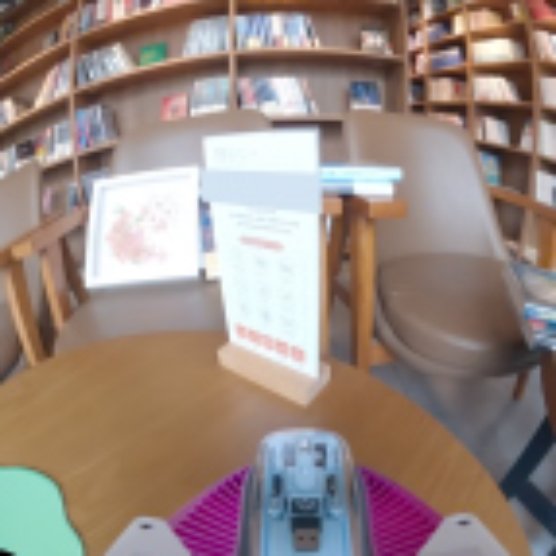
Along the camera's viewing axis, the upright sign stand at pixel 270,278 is 0.271 m out.
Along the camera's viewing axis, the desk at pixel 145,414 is 0.278 m out.
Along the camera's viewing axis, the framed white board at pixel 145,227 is 0.800 m out.
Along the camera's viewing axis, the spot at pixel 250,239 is 0.268 m out.
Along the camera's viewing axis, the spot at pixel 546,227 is 0.733 m out.
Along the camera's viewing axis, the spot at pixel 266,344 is 0.306 m out.
